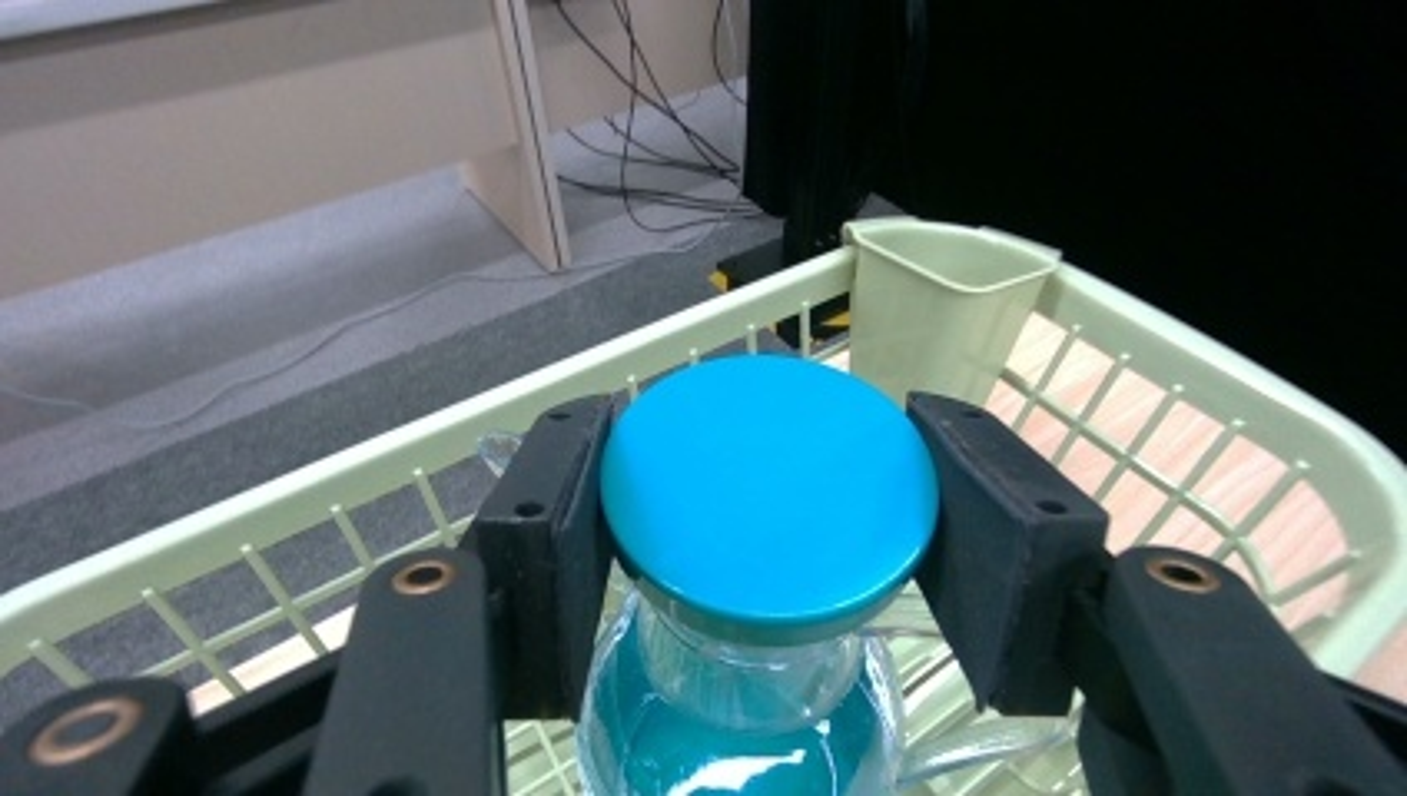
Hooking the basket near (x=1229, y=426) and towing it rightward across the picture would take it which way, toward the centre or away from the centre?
away from the centre
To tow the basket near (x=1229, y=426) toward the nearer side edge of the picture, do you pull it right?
yes
